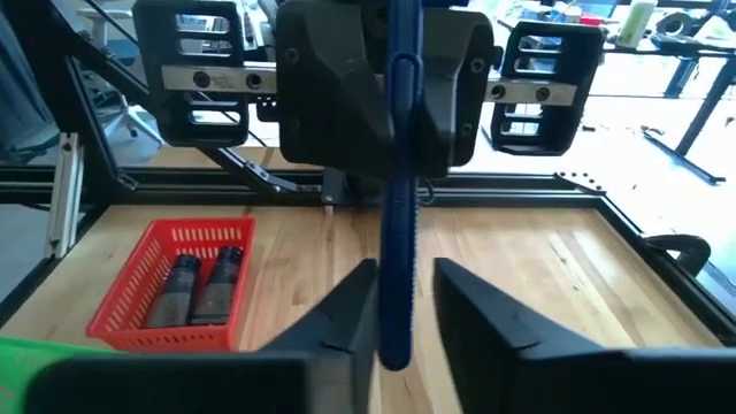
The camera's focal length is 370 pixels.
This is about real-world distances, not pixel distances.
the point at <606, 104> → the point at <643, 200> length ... 162.1 centimetres
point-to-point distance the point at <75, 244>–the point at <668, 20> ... 291.9 centimetres
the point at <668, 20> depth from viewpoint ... 215.3 centimetres
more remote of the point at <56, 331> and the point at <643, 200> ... The point at <643, 200>
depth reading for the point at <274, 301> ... 39.7 centimetres
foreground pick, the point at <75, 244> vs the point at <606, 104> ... The point at <75, 244>
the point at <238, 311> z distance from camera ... 33.8 centimetres
